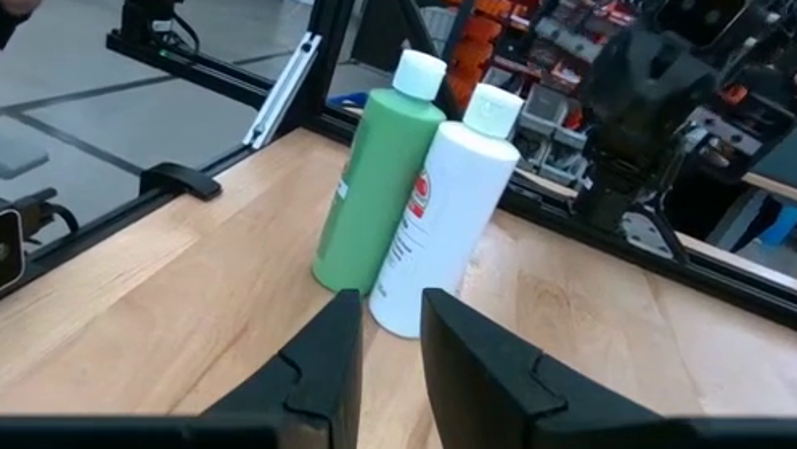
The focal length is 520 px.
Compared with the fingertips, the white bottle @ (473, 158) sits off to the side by 6.1 cm to the right.
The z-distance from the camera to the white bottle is 27.9 cm.
